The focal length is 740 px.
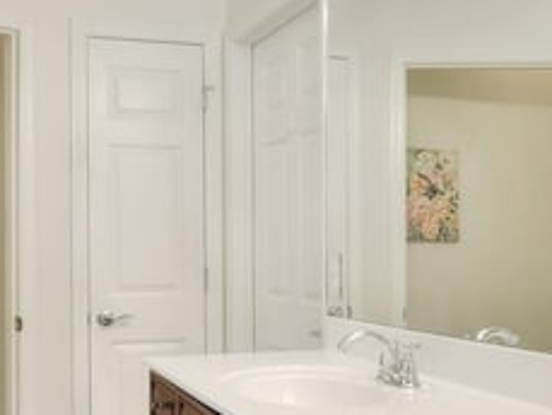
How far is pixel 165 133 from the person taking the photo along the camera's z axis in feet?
10.1

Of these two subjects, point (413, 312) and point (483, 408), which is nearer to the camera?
point (483, 408)

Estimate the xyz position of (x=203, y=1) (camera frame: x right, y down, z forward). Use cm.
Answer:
(-31, -85, 316)

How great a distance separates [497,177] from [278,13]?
1.32m

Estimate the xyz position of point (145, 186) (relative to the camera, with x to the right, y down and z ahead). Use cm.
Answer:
(-54, -8, 303)

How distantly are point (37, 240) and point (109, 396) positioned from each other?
70 cm

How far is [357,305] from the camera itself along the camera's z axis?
7.31 ft

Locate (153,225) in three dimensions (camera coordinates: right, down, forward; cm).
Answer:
(-51, 8, 303)

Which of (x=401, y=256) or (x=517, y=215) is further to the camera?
(x=401, y=256)

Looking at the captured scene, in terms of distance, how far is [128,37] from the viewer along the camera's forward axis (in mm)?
3026

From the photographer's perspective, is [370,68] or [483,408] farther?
[370,68]

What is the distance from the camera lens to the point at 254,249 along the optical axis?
3030 millimetres

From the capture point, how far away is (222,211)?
3125mm

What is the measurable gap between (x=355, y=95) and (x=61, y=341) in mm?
1500

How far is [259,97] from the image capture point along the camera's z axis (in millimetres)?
3055

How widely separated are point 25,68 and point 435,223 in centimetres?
175

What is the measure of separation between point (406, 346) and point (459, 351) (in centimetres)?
15

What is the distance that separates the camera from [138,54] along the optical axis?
3.05 m

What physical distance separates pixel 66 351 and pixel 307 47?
58.1 inches

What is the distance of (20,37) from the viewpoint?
282 cm

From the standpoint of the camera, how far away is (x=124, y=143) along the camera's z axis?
301cm
